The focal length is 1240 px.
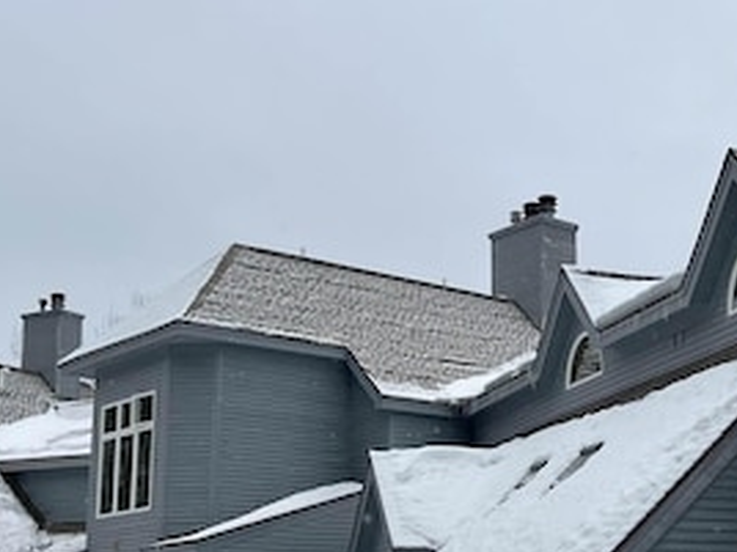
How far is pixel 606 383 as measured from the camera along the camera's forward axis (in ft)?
58.7

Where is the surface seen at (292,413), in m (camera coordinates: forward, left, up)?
(22.19, 1.34, -2.47)

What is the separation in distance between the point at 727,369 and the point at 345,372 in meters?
10.1

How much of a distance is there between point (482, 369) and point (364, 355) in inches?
118

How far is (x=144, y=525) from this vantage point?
2142 centimetres

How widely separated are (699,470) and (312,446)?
37.2 ft

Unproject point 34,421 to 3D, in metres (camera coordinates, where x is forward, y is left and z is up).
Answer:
(32.44, 8.55, -3.79)

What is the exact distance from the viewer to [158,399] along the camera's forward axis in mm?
21844

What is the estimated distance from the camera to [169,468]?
836 inches

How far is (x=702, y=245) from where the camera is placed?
15.0 m

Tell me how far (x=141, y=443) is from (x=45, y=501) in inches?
320

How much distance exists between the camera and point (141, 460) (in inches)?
872

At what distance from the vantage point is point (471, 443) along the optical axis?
22913 mm

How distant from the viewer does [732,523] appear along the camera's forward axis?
39.3 feet

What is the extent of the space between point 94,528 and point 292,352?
16.4ft

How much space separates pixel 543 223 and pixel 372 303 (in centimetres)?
631

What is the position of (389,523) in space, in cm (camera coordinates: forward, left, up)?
(1764, -30, -357)

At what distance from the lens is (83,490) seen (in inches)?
1126
